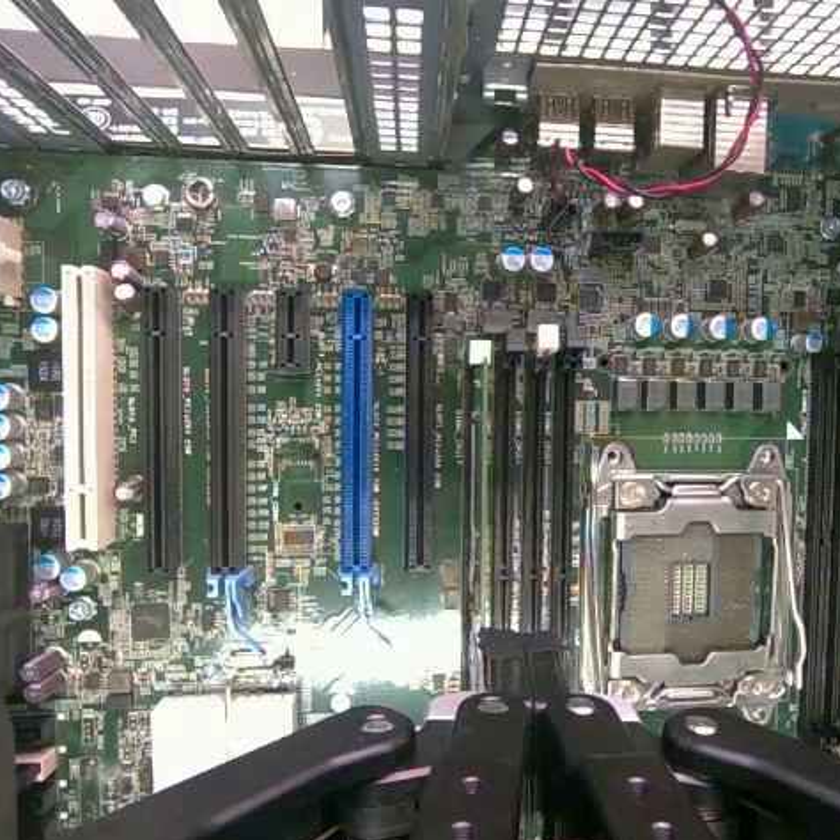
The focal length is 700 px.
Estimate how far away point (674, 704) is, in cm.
24.6
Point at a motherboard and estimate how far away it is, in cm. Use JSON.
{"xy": [362, 420], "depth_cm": 22.4}
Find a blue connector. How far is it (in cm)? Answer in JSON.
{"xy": [355, 567], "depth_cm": 22.5}
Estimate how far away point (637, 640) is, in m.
0.24
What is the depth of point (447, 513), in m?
0.24
